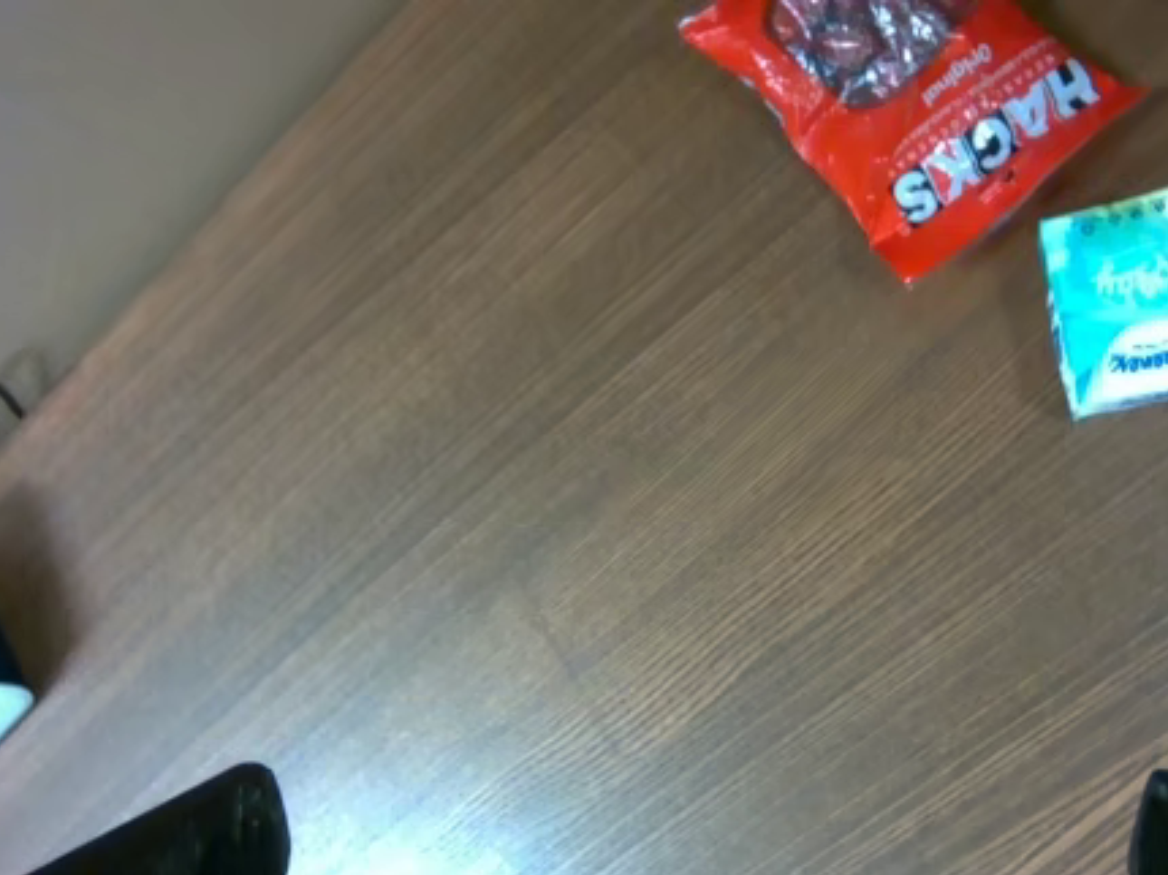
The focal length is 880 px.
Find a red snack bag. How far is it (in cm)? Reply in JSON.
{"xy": [938, 104], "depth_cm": 34.5}
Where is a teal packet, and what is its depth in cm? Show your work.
Pixel: (1136, 311)
Opposite edges: (1110, 206), (1154, 399)
Size in pixels = √((1154 − 1110)² + (399 − 206)²) = 198 px
Actual size ≈ 7.3 cm
Distance = focal length × actual size ÷ size in pixels = 880 × 7.3 ÷ 198 = 32.4 cm
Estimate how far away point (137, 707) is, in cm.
46.2
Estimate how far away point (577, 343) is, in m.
0.41
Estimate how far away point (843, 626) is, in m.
0.36
